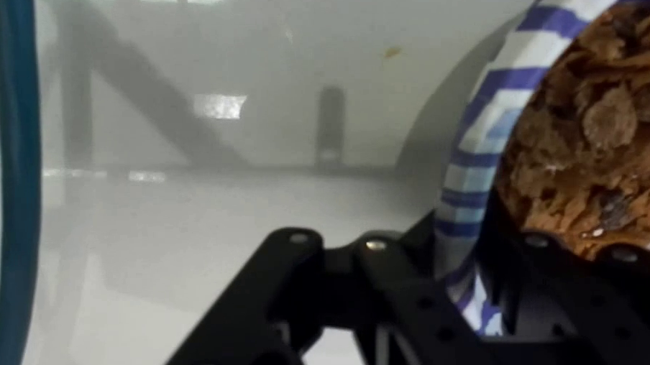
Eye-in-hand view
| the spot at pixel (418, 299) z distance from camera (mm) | 99 |
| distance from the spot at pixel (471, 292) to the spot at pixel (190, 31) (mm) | 115 |
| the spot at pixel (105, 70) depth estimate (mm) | 167 |
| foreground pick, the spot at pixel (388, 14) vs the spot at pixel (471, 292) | spot at pixel (471, 292) |
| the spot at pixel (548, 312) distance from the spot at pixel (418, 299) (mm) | 27 |
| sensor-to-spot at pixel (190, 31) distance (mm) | 163 |
